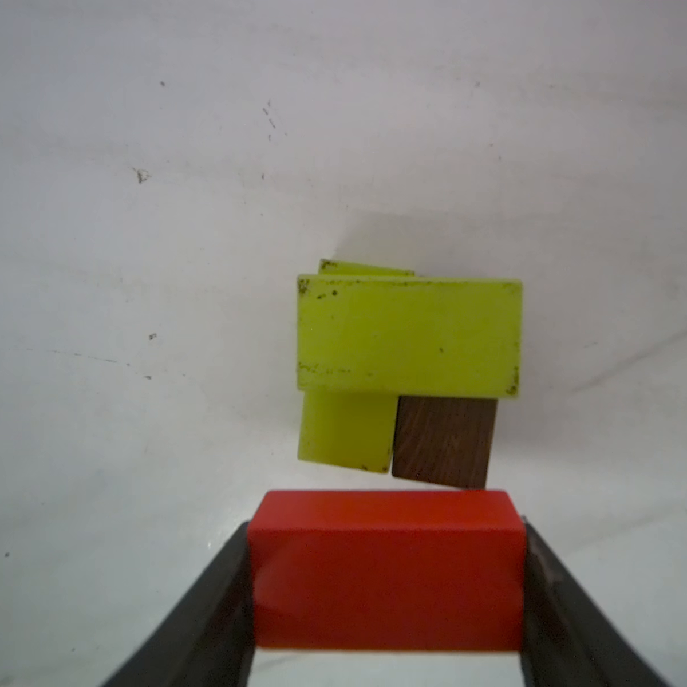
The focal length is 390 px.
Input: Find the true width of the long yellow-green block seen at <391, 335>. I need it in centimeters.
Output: The long yellow-green block seen at <391, 335>: about 2.9 cm.
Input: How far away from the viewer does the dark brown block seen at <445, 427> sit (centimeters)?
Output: Roughly 11.8 cm.
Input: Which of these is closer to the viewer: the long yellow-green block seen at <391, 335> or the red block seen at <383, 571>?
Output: That would be the red block.
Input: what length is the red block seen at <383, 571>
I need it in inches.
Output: close to 2.3 in
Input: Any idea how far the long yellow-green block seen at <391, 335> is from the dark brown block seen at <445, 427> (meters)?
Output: approx 0.035 m
